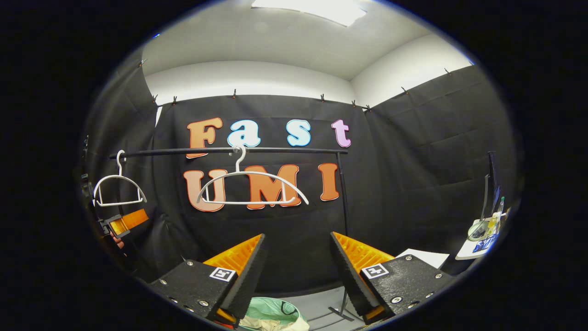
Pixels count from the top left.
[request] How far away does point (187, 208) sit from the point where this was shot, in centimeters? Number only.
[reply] 77.5
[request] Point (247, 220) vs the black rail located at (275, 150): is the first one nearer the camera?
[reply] no
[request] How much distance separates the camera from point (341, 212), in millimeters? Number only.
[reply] 1101
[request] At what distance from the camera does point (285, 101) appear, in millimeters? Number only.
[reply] 1170
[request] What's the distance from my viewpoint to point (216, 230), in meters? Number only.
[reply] 0.808
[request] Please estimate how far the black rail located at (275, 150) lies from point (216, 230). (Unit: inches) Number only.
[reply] 30.4
